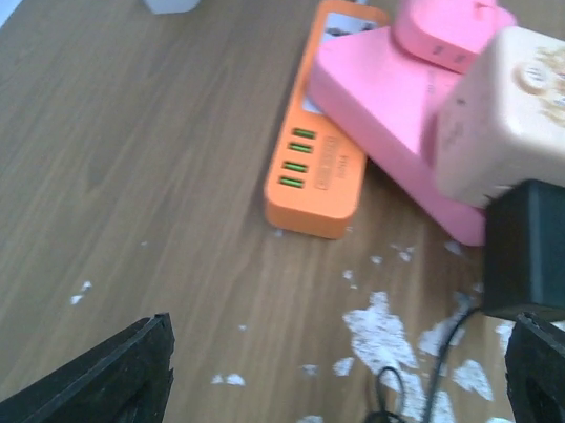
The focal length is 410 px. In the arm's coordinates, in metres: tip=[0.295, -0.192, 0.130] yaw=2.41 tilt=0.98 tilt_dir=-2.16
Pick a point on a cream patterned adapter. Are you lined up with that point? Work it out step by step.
Cream patterned adapter: pixel (535, 110)
Spot straight below the gripper: (392, 384)
Error right in the picture ≈ 0.066 m
Error up in the picture ≈ 0.079 m
Picture right, in the arm's axes = (cos(yaw), sin(yaw)) = (cos(2.41), sin(2.41)) = (-0.744, 0.668)
Picture up, in the arm's axes = (-sin(yaw), cos(yaw)) = (-0.668, -0.744)
Move = error right · picture right + error up · picture up = 0.066 · (-0.744, 0.668) + 0.079 · (-0.668, -0.744) = (-0.102, -0.015) m
New position = tip + move = (0.295, -0.192) + (-0.102, -0.015) = (0.193, -0.207) m
Length of the move = √((-0.102)² + (-0.015)²) = 0.103 m
Lined up (within 0.02 m)? 0.103 ≥ 0.02, so no
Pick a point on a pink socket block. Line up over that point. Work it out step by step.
Pink socket block: pixel (382, 97)
Spot straight below the gripper: (392, 384)
Error right in the picture ≈ 0.011 m (as if seen from straight overhead; perspective puts the point's pixel left of the landing spot)
Error up in the picture ≈ 0.130 m
Picture right, in the arm's axes = (cos(yaw), sin(yaw)) = (cos(2.41), sin(2.41)) = (-0.744, 0.668)
Picture up, in the arm's axes = (-sin(yaw), cos(yaw)) = (-0.668, -0.744)
Move = error right · picture right + error up · picture up = 0.011 · (-0.744, 0.668) + 0.130 · (-0.668, -0.744) = (-0.095, -0.089) m
New position = tip + move = (0.295, -0.192) + (-0.095, -0.089) = (0.200, -0.281) m
Length of the move = √((-0.095)² + (-0.089)²) = 0.130 m
Lined up already (within 0.02 m)? 0.130 ≥ 0.02, so no
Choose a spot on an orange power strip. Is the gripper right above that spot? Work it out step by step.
Orange power strip: pixel (316, 163)
Spot straight below the gripper: (392, 384)
Error right in the picture ≈ -0.029 m
Error up in the picture ≈ 0.108 m
Picture right, in the arm's axes = (cos(yaw), sin(yaw)) = (cos(2.41), sin(2.41)) = (-0.744, 0.668)
Picture up, in the arm's axes = (-sin(yaw), cos(yaw)) = (-0.668, -0.744)
Move = error right · picture right + error up · picture up = -0.029 · (-0.744, 0.668) + 0.108 · (-0.668, -0.744) = (-0.051, -0.100) m
New position = tip + move = (0.295, -0.192) + (-0.051, -0.100) = (0.244, -0.292) m
Length of the move = √((-0.051)² + (-0.100)²) = 0.112 m
Lined up (within 0.02 m)? 0.112 ≥ 0.02, so no
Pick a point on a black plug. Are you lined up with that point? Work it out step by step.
Black plug: pixel (535, 254)
Spot straight below the gripper: (392, 384)
Error right in the picture ≈ 0.060 m
Error up in the picture ≈ 0.035 m
Picture right, in the arm's axes = (cos(yaw), sin(yaw)) = (cos(2.41), sin(2.41)) = (-0.744, 0.668)
Picture up, in the arm's axes = (-sin(yaw), cos(yaw)) = (-0.668, -0.744)
Move = error right · picture right + error up · picture up = 0.060 · (-0.744, 0.668) + 0.035 · (-0.668, -0.744) = (-0.068, 0.014) m
New position = tip + move = (0.295, -0.192) + (-0.068, 0.014) = (0.227, -0.178) m
Length of the move = √((-0.068)² + 0.014²) = 0.069 m
Lined up (within 0.02 m)? 0.069 ≥ 0.02, so no
